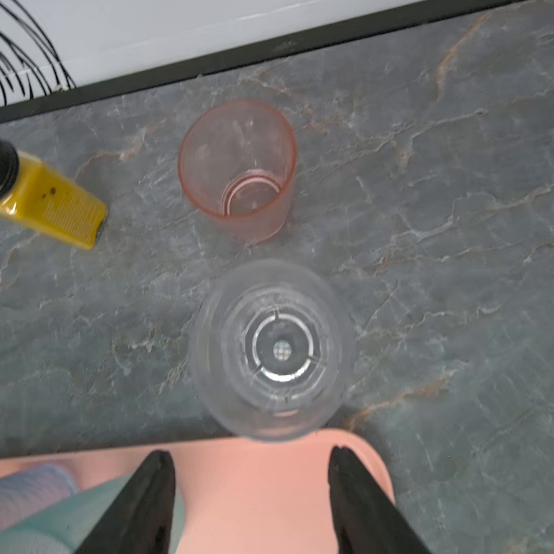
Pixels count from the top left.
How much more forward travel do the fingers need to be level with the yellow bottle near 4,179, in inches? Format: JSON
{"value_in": 5.9}

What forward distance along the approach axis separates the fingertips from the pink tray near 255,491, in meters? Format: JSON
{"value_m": 0.085}

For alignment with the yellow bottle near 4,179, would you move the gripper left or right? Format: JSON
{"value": "left"}

